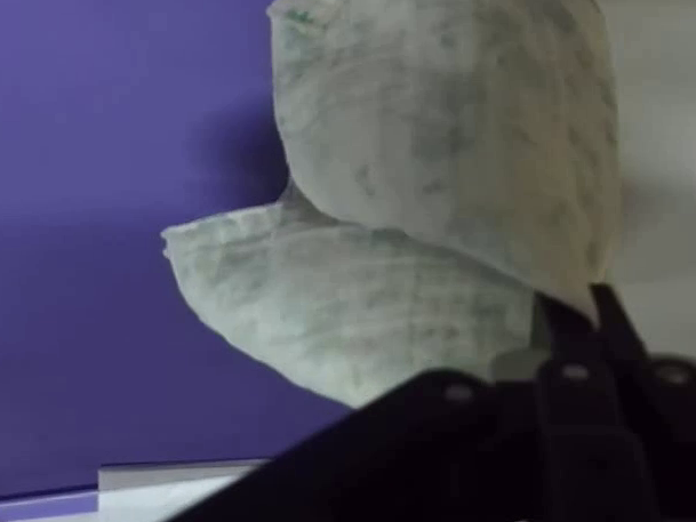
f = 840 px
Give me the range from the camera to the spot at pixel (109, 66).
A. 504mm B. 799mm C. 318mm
C. 318mm
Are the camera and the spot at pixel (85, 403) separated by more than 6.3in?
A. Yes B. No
A. Yes
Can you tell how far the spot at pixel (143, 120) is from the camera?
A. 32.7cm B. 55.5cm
A. 32.7cm
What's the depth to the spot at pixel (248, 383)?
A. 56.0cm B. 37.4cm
B. 37.4cm
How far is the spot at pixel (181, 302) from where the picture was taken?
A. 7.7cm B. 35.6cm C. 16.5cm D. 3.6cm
B. 35.6cm
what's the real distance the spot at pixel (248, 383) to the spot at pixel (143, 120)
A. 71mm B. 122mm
B. 122mm
